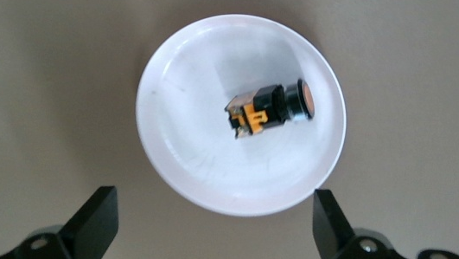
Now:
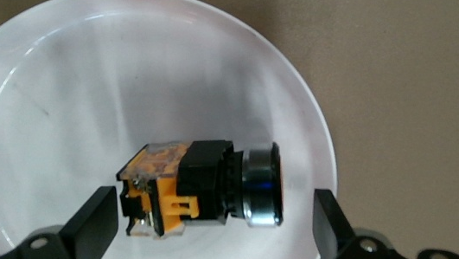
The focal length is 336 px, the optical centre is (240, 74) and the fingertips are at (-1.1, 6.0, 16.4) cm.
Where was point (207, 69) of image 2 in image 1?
[259, 48]
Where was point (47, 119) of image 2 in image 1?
[184, 92]
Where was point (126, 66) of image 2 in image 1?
[217, 56]
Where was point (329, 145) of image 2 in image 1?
[333, 76]
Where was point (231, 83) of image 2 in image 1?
[273, 53]
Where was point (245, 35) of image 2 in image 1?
[273, 26]
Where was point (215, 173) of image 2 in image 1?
[270, 98]
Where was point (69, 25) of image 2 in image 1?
[185, 43]
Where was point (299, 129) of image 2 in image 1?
[316, 70]
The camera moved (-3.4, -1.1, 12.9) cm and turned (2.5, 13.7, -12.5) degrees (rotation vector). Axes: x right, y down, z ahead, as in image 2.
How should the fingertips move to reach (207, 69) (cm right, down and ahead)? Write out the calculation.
Same point in image 1: (259, 48)
Lens distortion: small
Corrected for the turn = (259, 48) rotated by (-2.5, -13.7, 12.5) degrees = (182, 58)
Disparity in x = 182 - 207 = -25 px
Pixels from centre = 182 - 240 = -58 px
Depth = (focal length × move right - pixels from centre × move ahead) / disparity = (336 × (-3.4) - (-58) × 12.9) / (-25) = (-1142.4 - (-748.2)) / (-25) = -394.2 / (-25) = 15.8 cm
Right of the camera = (x - centre x) × depth / focal length = (207 - 240) × 15.8 / 336 = -1.6 cm
Down from the camera = (y - centre y) × depth / focal length = (69 - 74) × 15.8 / 336 = -0.2 cm
From the fingertips = (right, down, depth) - fingertips = (-1.6, -0.2, 15.8) - (-1.1, 6.0, 16.4) = (-0.5, -6.2, -0.6) cm
Between the fingers? no
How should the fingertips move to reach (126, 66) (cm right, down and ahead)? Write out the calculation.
Same point in image 1: (217, 56)
Lens distortion: small, but the parallax is too slight for a reliable depth
Depth ≈ 15.7 cm
Right of the camera = (x - centre x) × depth / focal length = (126 - 240) × 15.7 / 336 = -5.3 cm
Down from the camera = (y - centre y) × depth / focal length = (66 - 74) × 15.7 / 336 = -0.4 cm
From the fingertips = (right, down, depth) - fingertips = (-5.3, -0.4, 15.7) - (-1.1, 6.0, 16.4) = (-4.2, -6.4, -0.7) cm
Between the fingers? no
